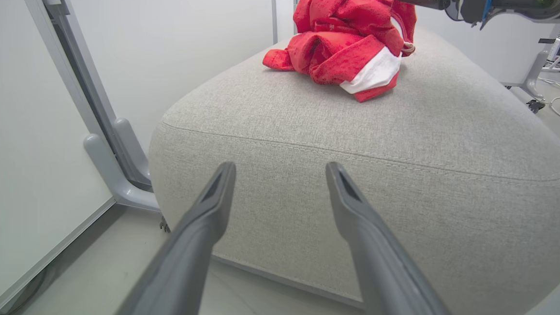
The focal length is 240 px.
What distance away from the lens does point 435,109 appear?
10.35 inches

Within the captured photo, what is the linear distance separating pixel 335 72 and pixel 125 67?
1.760 ft

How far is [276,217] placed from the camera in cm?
29.2

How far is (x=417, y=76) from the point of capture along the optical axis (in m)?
0.33

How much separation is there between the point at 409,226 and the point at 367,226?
7.88 inches

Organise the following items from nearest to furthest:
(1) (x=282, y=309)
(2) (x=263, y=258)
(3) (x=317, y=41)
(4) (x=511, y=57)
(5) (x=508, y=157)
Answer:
(5) (x=508, y=157) < (3) (x=317, y=41) < (2) (x=263, y=258) < (1) (x=282, y=309) < (4) (x=511, y=57)

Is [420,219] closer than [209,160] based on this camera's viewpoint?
Yes

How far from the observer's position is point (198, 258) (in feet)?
0.23

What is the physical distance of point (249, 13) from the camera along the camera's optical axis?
105.6 cm

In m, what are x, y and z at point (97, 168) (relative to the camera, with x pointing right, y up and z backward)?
(-0.419, -0.026, -0.547)

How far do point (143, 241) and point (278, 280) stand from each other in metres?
0.37

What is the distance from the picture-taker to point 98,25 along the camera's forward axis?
0.49m

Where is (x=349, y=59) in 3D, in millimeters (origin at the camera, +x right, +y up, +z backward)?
(83, 117, -276)

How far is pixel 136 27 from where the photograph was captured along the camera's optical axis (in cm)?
57.2

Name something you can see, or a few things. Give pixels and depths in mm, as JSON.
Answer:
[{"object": "white panel", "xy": [26, 130], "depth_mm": 409}, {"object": "clothing", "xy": [336, 48], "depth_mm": 278}, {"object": "seat", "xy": [414, 188], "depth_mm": 225}]

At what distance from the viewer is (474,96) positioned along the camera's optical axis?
0.28 meters

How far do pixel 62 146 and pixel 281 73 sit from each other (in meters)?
0.46

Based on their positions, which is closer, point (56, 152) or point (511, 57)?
point (56, 152)
